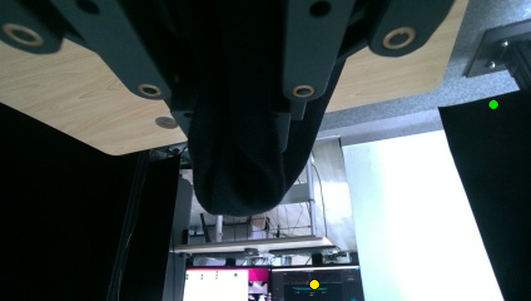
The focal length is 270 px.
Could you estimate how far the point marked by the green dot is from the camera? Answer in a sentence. The distance between the lens and the point marked by the green dot is 1.21m.
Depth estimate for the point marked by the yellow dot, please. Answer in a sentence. The estimated depth of the point marked by the yellow dot from the camera is 1.78m.
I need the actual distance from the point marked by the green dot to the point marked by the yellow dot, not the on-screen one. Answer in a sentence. The straight-line distance between the point marked by the green dot and the point marked by the yellow dot is 1.41m.
